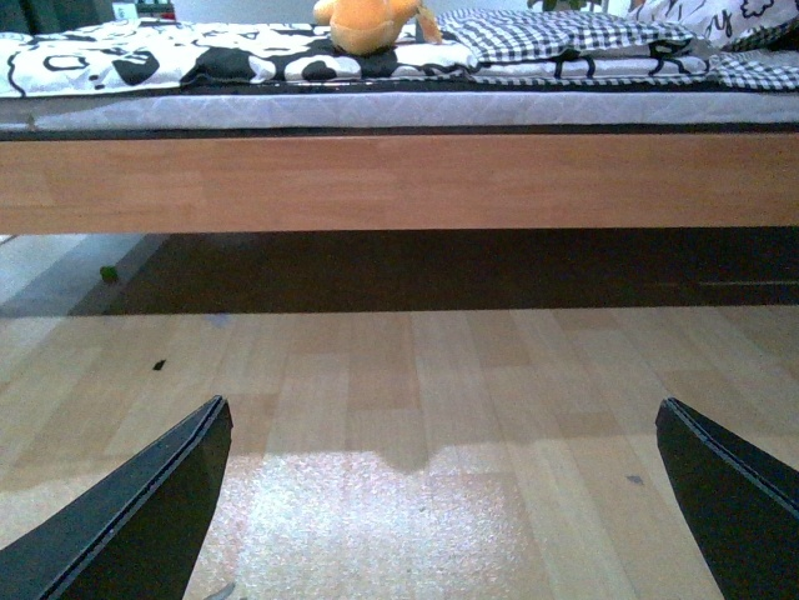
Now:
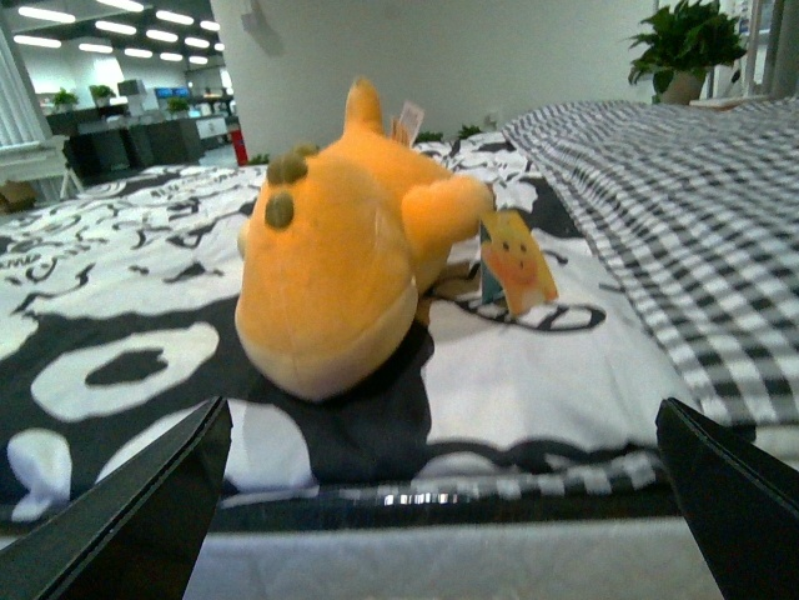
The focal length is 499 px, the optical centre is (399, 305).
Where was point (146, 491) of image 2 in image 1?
on the gripper
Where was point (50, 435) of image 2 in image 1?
out of view
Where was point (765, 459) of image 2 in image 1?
on the gripper
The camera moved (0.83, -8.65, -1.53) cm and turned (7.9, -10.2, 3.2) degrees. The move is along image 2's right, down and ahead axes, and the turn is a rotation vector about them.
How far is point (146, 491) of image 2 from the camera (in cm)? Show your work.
In image 1: it moves with the camera, so can't triangulate
Estimated depth ≈ 7.4 cm
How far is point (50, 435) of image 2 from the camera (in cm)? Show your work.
In image 1: out of view, so can't triangulate
Estimated depth ≈ 28.8 cm
